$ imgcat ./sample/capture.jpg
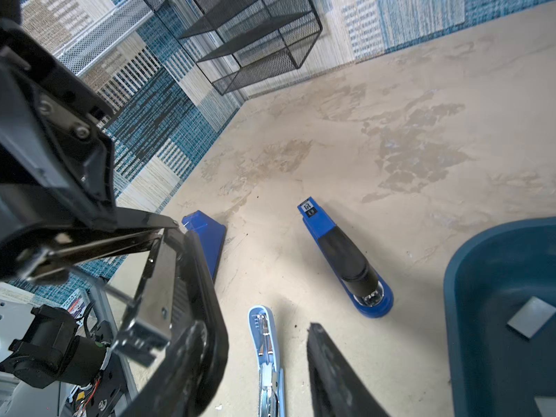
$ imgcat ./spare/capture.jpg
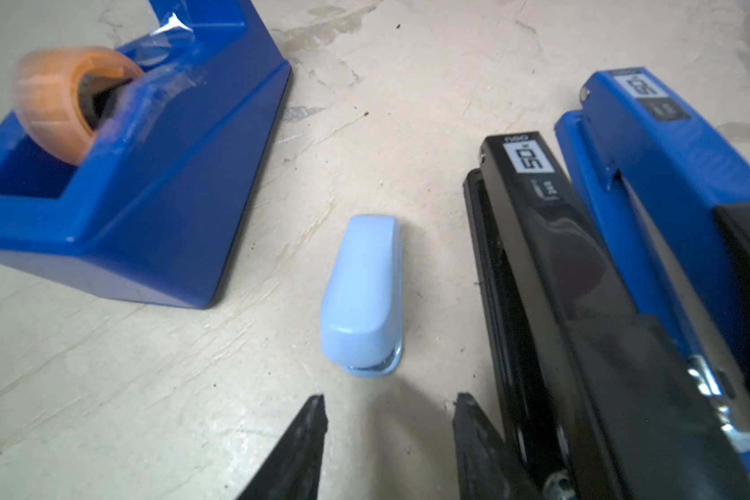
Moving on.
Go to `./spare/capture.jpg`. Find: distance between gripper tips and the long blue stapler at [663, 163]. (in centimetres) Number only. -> 12.6
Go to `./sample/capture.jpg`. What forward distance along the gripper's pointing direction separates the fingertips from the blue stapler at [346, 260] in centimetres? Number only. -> 10.5
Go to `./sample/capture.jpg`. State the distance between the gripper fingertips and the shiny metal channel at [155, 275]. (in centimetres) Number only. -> 5.3
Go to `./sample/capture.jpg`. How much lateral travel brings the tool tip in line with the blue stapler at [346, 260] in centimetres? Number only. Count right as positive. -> 8.5
